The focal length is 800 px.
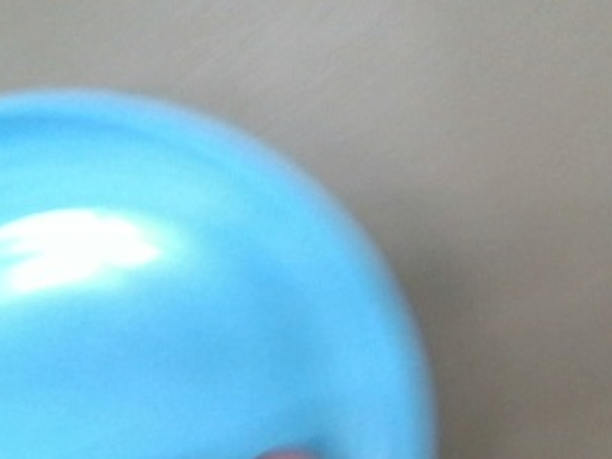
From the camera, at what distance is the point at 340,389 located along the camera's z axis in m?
0.23

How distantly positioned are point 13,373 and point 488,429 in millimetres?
146

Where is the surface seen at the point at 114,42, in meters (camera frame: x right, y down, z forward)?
(-0.055, -0.053, 0.232)

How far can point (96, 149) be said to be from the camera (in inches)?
8.66

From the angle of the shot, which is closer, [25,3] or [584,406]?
[25,3]

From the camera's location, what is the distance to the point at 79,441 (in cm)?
23.0

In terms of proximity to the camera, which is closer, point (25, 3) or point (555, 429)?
point (25, 3)

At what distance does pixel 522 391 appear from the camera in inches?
9.88

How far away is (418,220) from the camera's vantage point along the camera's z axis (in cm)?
24.5

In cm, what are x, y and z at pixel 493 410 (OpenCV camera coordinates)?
(5.9, 5.7, 25.0)

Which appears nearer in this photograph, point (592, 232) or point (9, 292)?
point (9, 292)

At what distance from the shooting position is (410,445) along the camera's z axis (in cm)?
22.0

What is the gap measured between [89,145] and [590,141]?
0.15 meters

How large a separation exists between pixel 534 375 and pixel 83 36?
17.0 cm

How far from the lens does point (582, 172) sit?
9.87 inches

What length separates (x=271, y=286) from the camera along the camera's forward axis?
0.758ft

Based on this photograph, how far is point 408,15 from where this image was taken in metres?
0.24

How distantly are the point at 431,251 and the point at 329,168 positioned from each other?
0.04 metres

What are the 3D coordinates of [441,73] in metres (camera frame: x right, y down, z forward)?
(0.040, -0.046, 0.244)

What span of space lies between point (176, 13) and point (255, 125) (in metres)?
0.04

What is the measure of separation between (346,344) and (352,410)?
0.02 metres
